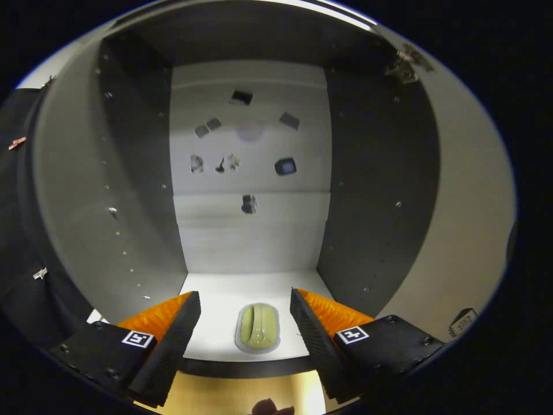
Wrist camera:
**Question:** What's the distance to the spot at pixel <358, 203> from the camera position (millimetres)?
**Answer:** 318

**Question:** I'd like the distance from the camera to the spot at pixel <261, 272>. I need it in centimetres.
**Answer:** 45.9

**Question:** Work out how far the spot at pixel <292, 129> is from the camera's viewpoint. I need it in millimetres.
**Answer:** 382

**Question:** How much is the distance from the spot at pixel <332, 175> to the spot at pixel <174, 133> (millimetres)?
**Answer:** 369

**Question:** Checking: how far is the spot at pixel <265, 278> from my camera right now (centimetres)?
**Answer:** 43.4

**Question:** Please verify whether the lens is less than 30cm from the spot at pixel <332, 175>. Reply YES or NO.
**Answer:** NO

